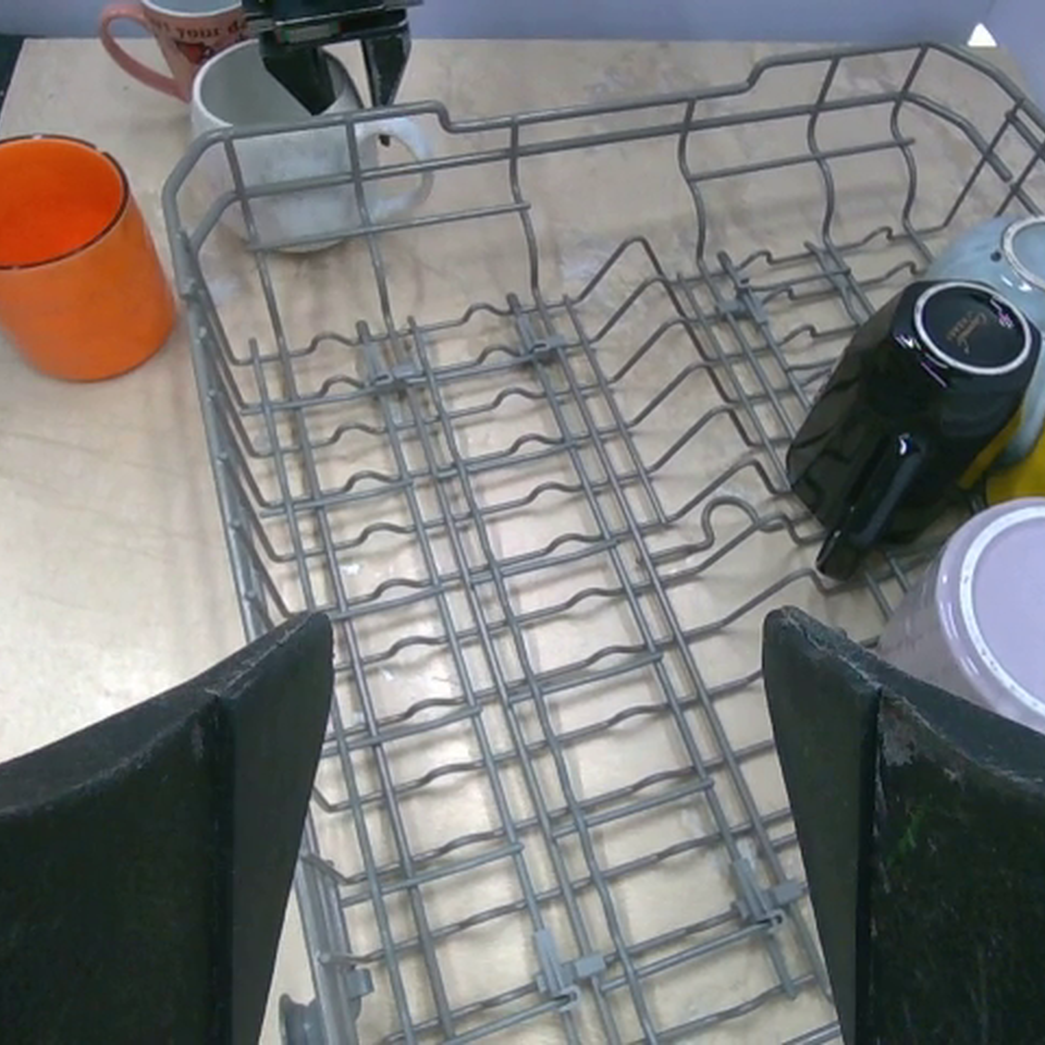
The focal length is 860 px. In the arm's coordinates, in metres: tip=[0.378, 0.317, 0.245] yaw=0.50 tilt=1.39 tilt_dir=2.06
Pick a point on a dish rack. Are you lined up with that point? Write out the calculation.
Dish rack: pixel (501, 419)
Where the gripper would land if it went straight down: (512, 836)
Offset right in the picture ~ -0.010 m
Offset up in the picture ~ 0.207 m
Picture right, in the arm's axes = (cos(yaw), sin(yaw)) = (cos(0.50), sin(0.50)) = (0.878, 0.479)
Picture up, in the arm's axes = (-sin(yaw), cos(yaw)) = (-0.479, 0.878)
Move = offset right * picture right + offset up * picture up = -0.010 * (0.878, 0.479) + 0.207 * (-0.479, 0.878) = (-0.108, 0.177) m
Goal = tip + move = (0.378, 0.317) + (-0.108, 0.177) = (0.270, 0.494) m
Distance to move = sqrt((-0.108)**2 + 0.177**2) = 0.207 m
Lined up (within 0.02 m)? 0.207 >= 0.02, so no
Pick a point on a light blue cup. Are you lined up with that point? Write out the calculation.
Light blue cup: pixel (1043, 262)
Where the gripper would land if it went straight down: (512, 836)
Offset right in the picture ~ 0.239 m
Offset up in the picture ~ 0.241 m
Picture right, in the arm's axes = (cos(yaw), sin(yaw)) = (cos(0.50), sin(0.50)) = (0.878, 0.479)
Picture up, in the arm's axes = (-sin(yaw), cos(yaw)) = (-0.479, 0.878)
Move = offset right * picture right + offset up * picture up = 0.239 * (0.878, 0.479) + 0.241 * (-0.479, 0.878) = (0.094, 0.326) m
Goal = tip + move = (0.378, 0.317) + (0.094, 0.326) = (0.472, 0.643) m
Distance to move = sqrt(0.094**2 + 0.326**2) = 0.339 m
Lined up (within 0.02 m)? 0.339 >= 0.02, so no
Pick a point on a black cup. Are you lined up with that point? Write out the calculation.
Black cup: pixel (921, 392)
Where the gripper would land if it went straight down: (512, 836)
Offset right in the picture ~ 0.155 m
Offset up in the picture ~ 0.151 m
Picture right, in the arm's axes = (cos(yaw), sin(yaw)) = (cos(0.50), sin(0.50)) = (0.878, 0.479)
Picture up, in the arm's axes = (-sin(yaw), cos(yaw)) = (-0.479, 0.878)
Move = offset right * picture right + offset up * picture up = 0.155 * (0.878, 0.479) + 0.151 * (-0.479, 0.878) = (0.064, 0.207) m
Goal = tip + move = (0.378, 0.317) + (0.064, 0.207) = (0.442, 0.524) m
Distance to move = sqrt(0.064**2 + 0.207**2) = 0.217 m
Lined up (within 0.02 m)? 0.217 >= 0.02, so no
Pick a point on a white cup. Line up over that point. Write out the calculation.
White cup: pixel (236, 88)
Where the gripper would land if it went straight down: (512, 836)
Offset right in the picture ~ -0.157 m
Offset up in the picture ~ 0.367 m
Picture right, in the arm's axes = (cos(yaw), sin(yaw)) = (cos(0.50), sin(0.50)) = (0.878, 0.479)
Picture up, in the arm's axes = (-sin(yaw), cos(yaw)) = (-0.479, 0.878)
Move = offset right * picture right + offset up * picture up = -0.157 * (0.878, 0.479) + 0.367 * (-0.479, 0.878) = (-0.314, 0.247) m
Goal = tip + move = (0.378, 0.317) + (-0.314, 0.247) = (0.064, 0.564) m
Distance to move = sqrt((-0.314)**2 + 0.247**2) = 0.400 m
Lined up already (within 0.02 m)? 0.400 >= 0.02, so no
